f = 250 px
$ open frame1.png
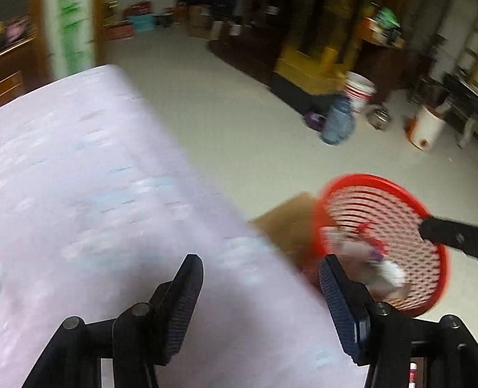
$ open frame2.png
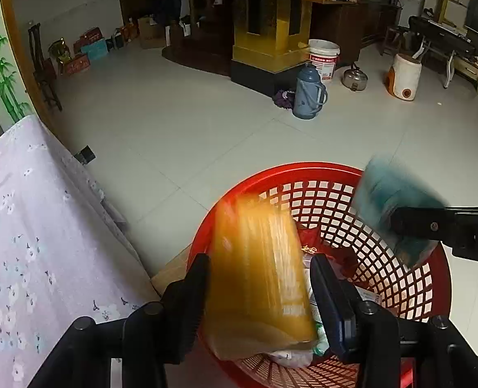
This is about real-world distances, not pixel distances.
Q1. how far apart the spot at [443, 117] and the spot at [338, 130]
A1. They're about 127.6 cm apart.

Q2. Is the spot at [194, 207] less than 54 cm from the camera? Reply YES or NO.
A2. NO

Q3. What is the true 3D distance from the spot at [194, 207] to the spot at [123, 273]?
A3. roughly 99.9 cm

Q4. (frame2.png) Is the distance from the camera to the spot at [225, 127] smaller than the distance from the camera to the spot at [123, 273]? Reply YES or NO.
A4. NO

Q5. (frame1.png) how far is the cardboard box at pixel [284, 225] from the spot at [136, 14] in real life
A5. I get 427.7 cm.

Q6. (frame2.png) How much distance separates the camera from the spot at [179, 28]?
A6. The camera is 255.6 cm from the spot at [179, 28].

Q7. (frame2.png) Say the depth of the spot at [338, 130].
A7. Somewhere near 153.8 cm.

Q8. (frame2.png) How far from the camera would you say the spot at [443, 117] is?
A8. 169.8 cm from the camera.

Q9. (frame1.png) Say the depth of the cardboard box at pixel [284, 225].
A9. Depth: 46.4 cm.

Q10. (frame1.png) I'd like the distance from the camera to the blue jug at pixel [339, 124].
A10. Depth: 157.8 cm.

